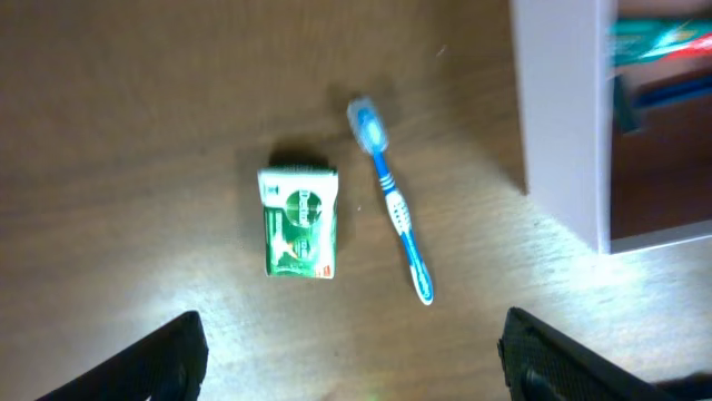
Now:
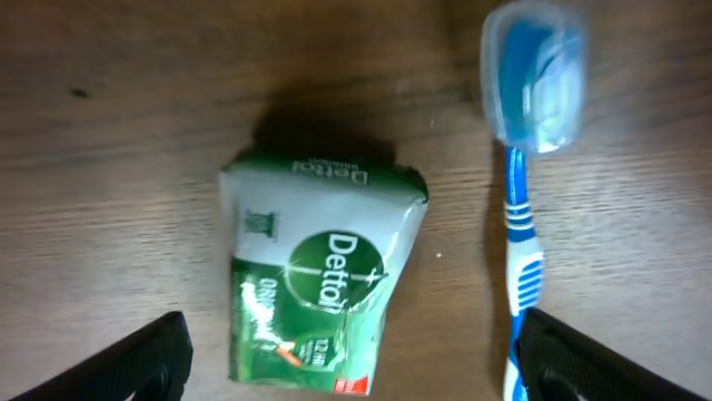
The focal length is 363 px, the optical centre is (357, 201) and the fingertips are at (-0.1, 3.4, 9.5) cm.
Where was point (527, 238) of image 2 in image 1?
[391, 191]
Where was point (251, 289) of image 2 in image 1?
[272, 218]
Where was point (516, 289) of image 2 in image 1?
[395, 217]
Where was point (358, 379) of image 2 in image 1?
[325, 266]
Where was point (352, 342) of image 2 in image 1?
[317, 242]
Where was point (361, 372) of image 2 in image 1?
[325, 262]
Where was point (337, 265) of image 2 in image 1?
[304, 205]
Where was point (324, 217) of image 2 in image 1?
[296, 185]
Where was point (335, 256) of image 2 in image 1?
[302, 200]
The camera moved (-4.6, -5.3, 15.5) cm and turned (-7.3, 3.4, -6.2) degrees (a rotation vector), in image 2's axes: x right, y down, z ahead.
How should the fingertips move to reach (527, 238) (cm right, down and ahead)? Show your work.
In image 1: (391, 191)
Lens distortion: small
Corrected for the turn = (391, 191) rotated by (7.3, -3.4, 6.2) degrees = (373, 147)
Shift in x = 373 − 527 = -154 px
Pixels from centre = 373 − 357 = 16 px
Depth = (focal length × move right − pixels from centre × move ahead) / shift = (363 × (-4.6) − 16 × 15.5) / (-154) = (-1669.8 − 248) / (-154) = -1917.8 / (-154) = 12.5 cm
Right of the camera = (x − centre x) × depth / focal length = (527 − 357) × 12.5 / 363 = 5.9 cm
Down from the camera = (y − centre y) × depth / focal length = (238 − 201) × 12.5 / 363 = 1.3 cm
Offset = (right, down, depth) − fingertips = (5.9, 1.3, 12.5) − (-0.1, 3.4, 9.5) = (6.0, -2.1, 3.0) cm
Between the fingers? no
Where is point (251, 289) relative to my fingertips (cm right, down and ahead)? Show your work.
In image 1: (272, 218)
Lens distortion: small
Corrected for the turn = (272, 218) rotated by (7.3, -3.4, 6.2) degrees = (250, 161)
Shift in y = 161 − 289 = -128 px
Pixels from centre = 161 − 201 = -40 px
Depth = (focal length × move down − pixels from centre × move ahead) / shift = (363 × (-5.3) − (-40) × 15.5) / (-128) = (-1923.9 − (-620)) / (-128) = -1303.9 / (-128) = 10.2 cm
Right of the camera = (x − centre x) × depth / focal length = (251 − 357) × 10.2 / 363 = -3.0 cm
Down from the camera = (y − centre y) × depth / focal length = (289 − 201) × 10.2 / 363 = 2.5 cm
Offset = (right, down, depth) − fingertips = (-3.0, 2.5, 10.2) − (-0.1, 3.4, 9.5) = (-2.9, -0.9, 0.7) cm
Between the fingers? maybe
